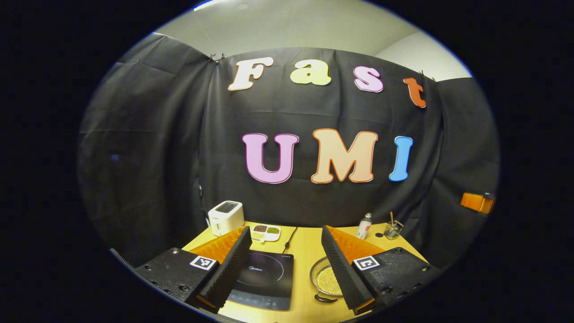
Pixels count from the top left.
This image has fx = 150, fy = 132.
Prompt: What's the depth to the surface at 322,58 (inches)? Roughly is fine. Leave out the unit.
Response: 26

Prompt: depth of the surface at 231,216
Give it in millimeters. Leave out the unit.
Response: 618

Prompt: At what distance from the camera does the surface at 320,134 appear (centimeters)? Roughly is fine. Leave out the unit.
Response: 69

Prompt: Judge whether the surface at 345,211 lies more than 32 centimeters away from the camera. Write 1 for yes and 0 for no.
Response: 1

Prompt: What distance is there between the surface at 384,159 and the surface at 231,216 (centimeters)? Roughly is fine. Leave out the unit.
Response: 87

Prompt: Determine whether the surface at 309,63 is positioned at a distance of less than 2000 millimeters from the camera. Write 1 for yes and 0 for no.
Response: 1

